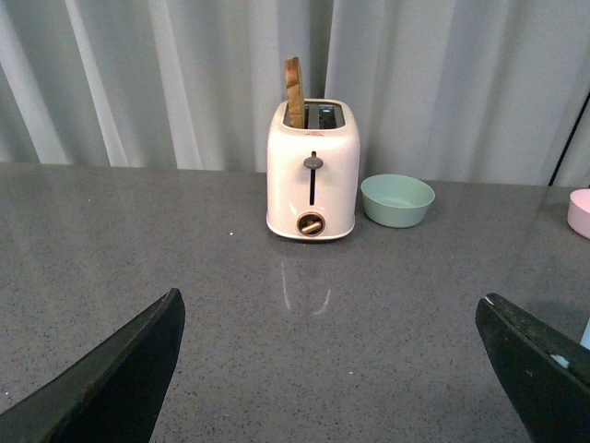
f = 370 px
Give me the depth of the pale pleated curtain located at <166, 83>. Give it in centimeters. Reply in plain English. Depth: 67.8 cm.
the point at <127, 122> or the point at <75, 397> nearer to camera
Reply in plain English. The nearer one is the point at <75, 397>.
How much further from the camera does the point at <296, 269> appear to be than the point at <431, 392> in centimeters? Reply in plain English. My estimate is 15.7 cm.
